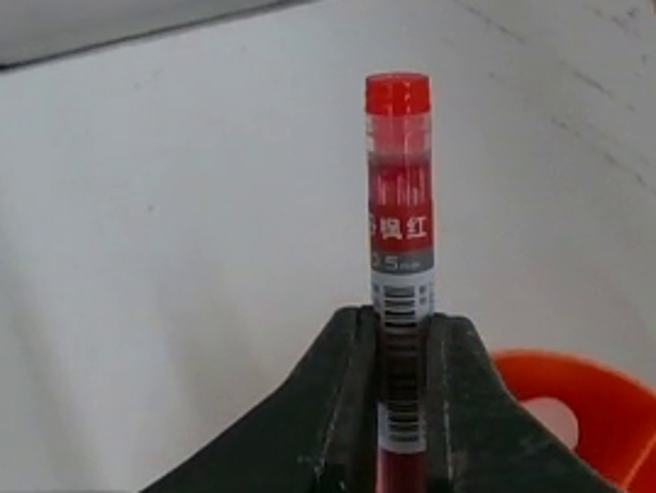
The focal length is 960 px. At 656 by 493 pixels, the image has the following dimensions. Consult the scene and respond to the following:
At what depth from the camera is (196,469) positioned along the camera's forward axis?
89 millimetres

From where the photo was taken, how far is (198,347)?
0.37m

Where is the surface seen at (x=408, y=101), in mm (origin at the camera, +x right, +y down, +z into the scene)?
(11, -20, 130)

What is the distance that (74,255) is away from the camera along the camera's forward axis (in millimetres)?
380

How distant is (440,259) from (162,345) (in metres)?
0.12

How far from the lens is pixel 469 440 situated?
0.301 feet

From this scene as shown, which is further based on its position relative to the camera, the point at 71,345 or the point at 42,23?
the point at 42,23

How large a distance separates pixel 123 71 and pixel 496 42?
17.3 cm

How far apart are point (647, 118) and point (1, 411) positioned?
31.2 cm

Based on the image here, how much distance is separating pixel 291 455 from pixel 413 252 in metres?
0.05

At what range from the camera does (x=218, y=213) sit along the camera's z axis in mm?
396

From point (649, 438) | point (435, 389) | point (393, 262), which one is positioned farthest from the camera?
point (649, 438)

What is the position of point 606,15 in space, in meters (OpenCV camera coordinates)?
(0.142, -0.118, 0.471)

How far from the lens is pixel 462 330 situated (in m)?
0.13

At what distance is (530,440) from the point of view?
91 mm

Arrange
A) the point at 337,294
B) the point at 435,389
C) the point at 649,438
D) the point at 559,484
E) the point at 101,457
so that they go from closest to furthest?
the point at 559,484, the point at 435,389, the point at 649,438, the point at 101,457, the point at 337,294

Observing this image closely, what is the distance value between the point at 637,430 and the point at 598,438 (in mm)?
16

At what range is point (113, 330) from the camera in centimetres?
37.1

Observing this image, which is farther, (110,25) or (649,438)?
(110,25)

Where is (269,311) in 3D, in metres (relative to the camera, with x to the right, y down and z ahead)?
(-0.022, 0.025, 0.384)

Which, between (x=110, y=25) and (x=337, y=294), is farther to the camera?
(x=110, y=25)

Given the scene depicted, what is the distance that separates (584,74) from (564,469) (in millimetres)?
400

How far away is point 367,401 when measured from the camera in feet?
0.35
